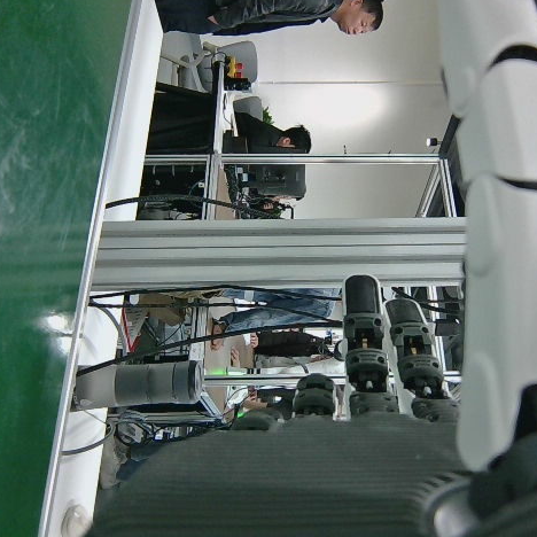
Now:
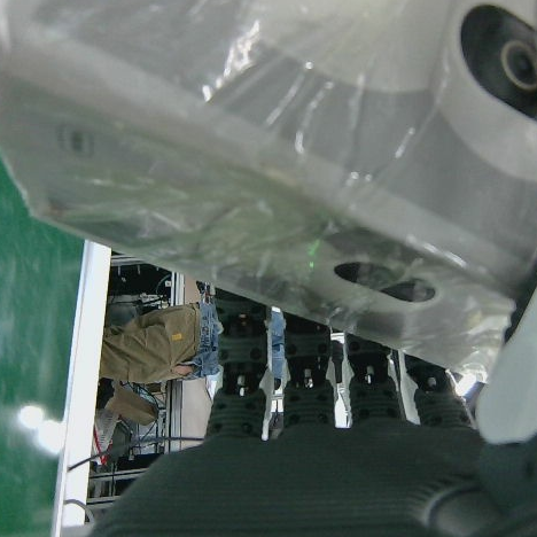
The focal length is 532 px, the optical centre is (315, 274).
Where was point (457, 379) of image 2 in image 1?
out of view
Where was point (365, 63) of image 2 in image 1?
out of view
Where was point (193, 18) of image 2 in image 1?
out of view
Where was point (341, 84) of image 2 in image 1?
out of view
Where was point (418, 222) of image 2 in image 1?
out of view
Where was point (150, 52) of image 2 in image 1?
out of view
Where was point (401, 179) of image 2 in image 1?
out of view
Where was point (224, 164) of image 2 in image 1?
out of view
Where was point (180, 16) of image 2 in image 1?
out of view
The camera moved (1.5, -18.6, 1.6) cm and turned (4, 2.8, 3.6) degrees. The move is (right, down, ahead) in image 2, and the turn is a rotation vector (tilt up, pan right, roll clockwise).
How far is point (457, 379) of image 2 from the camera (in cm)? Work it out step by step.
Match in image 1: out of view, so can't triangulate
Depth ~ 18.5 cm
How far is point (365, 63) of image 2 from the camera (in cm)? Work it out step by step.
Match in image 1: out of view, so can't triangulate
Depth ~ 8.4 cm
